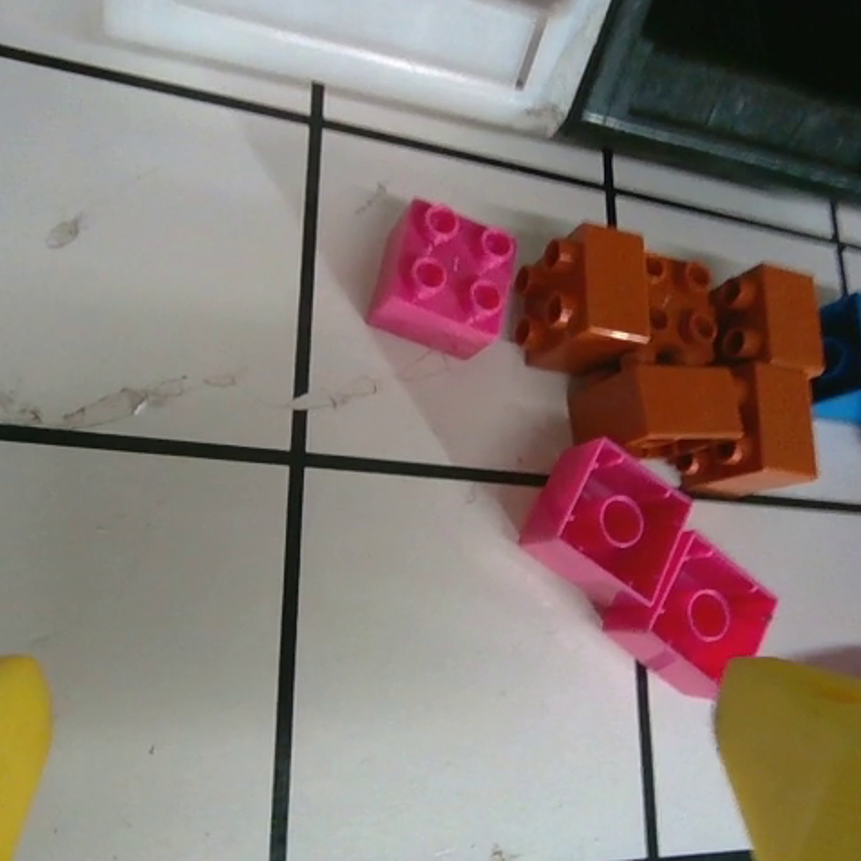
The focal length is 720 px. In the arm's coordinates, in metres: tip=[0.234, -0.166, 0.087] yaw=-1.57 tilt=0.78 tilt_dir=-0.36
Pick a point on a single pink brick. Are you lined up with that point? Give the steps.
Single pink brick: at (442, 277)
Going straight down, the gripper lands at: (262, 660)
Gap right in the picture ≈ 0.038 m
Gap up in the picture ≈ 0.093 m
Picture right, in the arm's axes = (cos(yaw), sin(yaw)) = (cos(-1.57), sin(-1.57)) = (0.001, -1.000)
Picture up, in the arm's axes = (-sin(yaw), cos(yaw)) = (1.000, 0.001)
Move = gap right · picture right + gap up · picture up = 0.038 · (0.001, -1.000) + 0.093 · (1.000, 0.001) = (0.093, -0.038) m
Goal = tip + move = (0.234, -0.166) + (0.093, -0.038) = (0.327, -0.204) m
Length of the move = √(0.093² + (-0.038)²) = 0.100 m
Lined up (within 0.02 m)? 0.100 ≥ 0.02, so no
